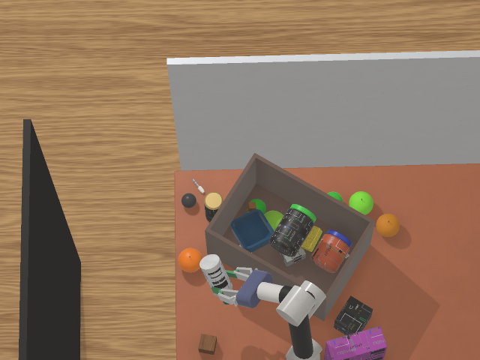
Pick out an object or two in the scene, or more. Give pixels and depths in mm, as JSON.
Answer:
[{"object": "block", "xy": [207, 344], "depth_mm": 4808}, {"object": "jar", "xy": [292, 230], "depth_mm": 4721}]

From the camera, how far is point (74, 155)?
603.5 centimetres

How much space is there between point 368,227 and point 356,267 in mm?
226

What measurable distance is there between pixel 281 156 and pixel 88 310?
32.94 inches

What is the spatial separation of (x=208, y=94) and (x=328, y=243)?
0.63m

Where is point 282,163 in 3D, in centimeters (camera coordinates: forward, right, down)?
(574.7, 13.9, -5.5)

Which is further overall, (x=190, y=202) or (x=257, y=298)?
(x=190, y=202)

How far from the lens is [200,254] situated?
16.040 feet

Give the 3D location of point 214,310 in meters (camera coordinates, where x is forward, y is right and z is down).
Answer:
(4.883, -0.072, 0.364)

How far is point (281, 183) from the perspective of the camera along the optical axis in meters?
4.87

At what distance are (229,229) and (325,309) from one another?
1.281 ft

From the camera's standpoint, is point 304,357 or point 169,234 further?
point 169,234

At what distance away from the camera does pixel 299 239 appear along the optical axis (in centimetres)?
472.8

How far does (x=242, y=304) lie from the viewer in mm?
4613

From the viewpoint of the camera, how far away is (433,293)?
16.047 ft

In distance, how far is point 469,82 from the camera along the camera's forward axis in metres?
5.12

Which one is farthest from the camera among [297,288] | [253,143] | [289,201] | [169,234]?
[169,234]

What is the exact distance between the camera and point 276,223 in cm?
488.7
